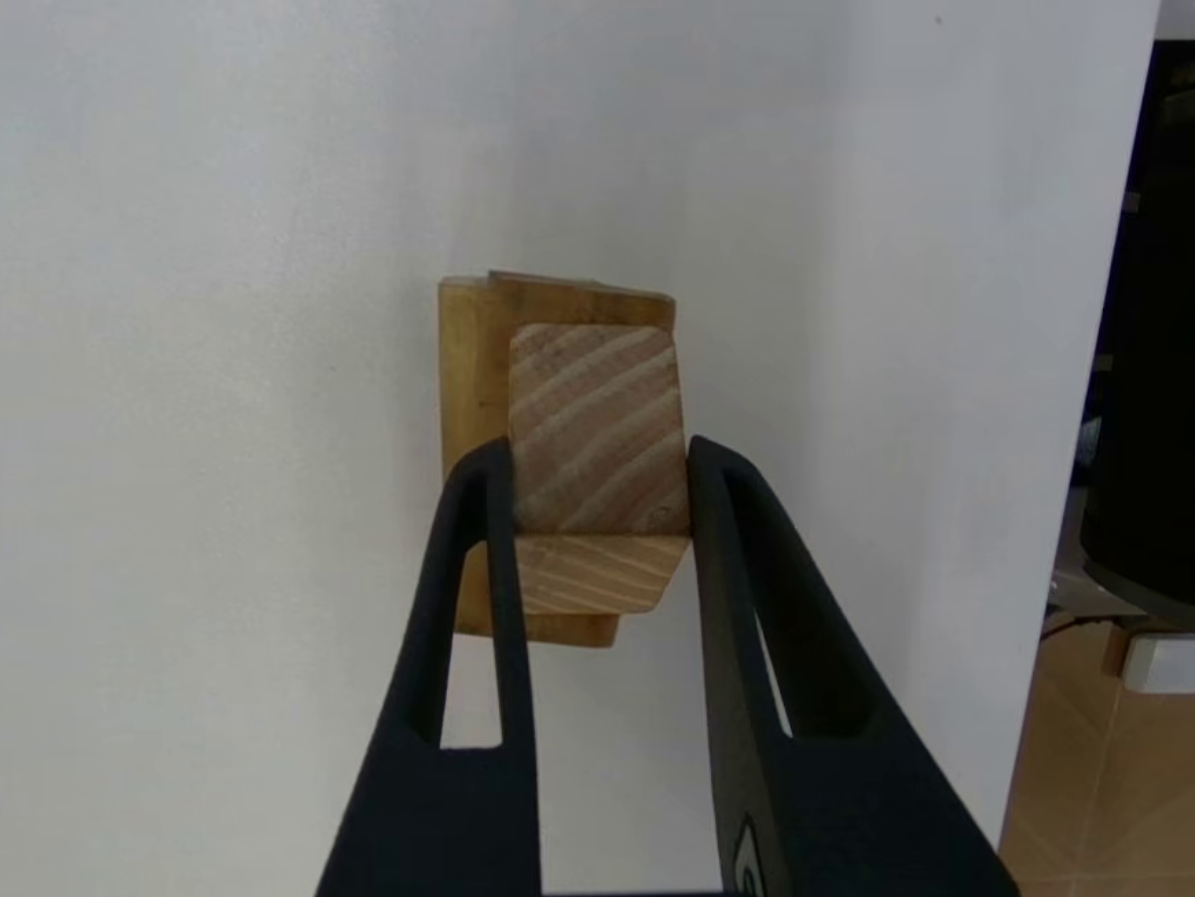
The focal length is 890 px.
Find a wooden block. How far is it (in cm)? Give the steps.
Position in the image: (594, 410)
Opposite edges: (598, 325), (598, 533)
Size in pixels = 533 − 325 = 208 px
Physical size ≈ 3.0 cm
Distance = focal length × physical size ÷ size in pixels = 890 × 3.0 ÷ 208 = 12.8 cm
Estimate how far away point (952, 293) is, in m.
0.182
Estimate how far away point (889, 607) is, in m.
0.204
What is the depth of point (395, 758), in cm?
7.9
